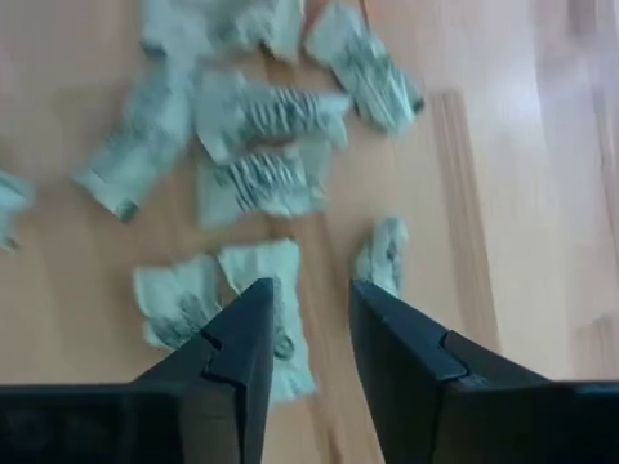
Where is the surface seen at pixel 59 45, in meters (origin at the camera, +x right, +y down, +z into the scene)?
(-0.078, -0.058, 0.125)

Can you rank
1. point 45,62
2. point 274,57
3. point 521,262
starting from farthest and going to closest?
1. point 521,262
2. point 274,57
3. point 45,62

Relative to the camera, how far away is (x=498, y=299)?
19.8 centimetres

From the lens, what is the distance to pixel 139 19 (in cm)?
13.4

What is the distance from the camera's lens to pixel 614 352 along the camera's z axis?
230 millimetres

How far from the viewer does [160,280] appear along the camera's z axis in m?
0.136

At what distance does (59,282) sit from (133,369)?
0.038 m

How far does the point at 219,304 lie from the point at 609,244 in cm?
20.1

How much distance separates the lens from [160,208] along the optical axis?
5.51 inches

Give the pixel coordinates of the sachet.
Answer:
(272, 276)

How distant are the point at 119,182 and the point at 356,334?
84mm

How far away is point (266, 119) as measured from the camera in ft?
0.466

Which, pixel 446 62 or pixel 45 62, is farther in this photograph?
pixel 446 62

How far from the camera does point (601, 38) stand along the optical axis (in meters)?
0.214

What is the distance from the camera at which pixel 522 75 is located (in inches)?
7.74

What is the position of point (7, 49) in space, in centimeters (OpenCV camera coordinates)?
(-9.2, -5.5, 12.0)

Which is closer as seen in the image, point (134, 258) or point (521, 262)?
point (134, 258)
